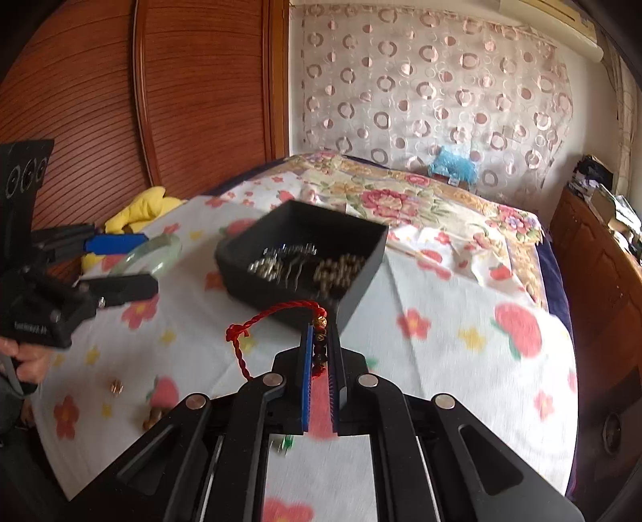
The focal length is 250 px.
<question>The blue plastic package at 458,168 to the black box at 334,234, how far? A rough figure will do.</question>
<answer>71 inches</answer>
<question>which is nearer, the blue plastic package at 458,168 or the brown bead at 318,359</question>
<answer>the brown bead</answer>
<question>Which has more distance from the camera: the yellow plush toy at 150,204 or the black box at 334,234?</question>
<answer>the yellow plush toy</answer>
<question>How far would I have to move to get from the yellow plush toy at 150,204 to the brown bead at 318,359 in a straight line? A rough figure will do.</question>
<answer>26 inches</answer>
